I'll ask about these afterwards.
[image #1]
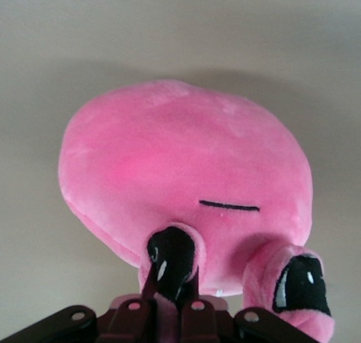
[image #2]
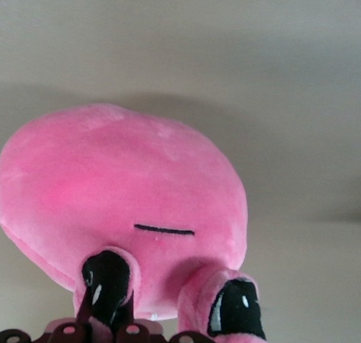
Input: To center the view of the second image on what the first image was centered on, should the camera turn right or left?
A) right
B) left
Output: B) left
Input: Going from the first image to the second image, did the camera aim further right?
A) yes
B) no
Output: A) yes
